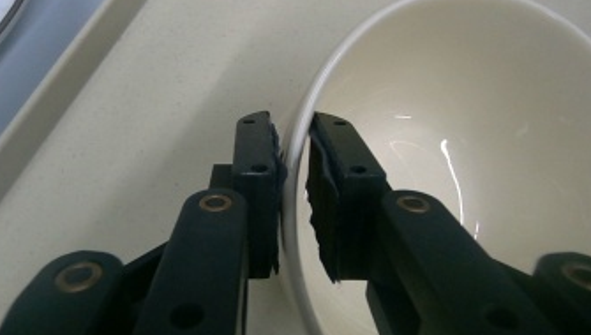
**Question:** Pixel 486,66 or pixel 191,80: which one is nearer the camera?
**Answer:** pixel 486,66

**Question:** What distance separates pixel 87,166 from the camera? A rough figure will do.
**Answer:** 13 cm

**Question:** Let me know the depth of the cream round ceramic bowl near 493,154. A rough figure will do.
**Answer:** 14 cm

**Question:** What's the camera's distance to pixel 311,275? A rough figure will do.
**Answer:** 15 cm

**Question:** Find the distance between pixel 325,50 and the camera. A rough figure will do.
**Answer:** 17 cm

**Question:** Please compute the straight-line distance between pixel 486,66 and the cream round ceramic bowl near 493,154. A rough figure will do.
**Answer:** 3 cm

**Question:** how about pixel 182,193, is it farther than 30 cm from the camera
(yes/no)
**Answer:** no

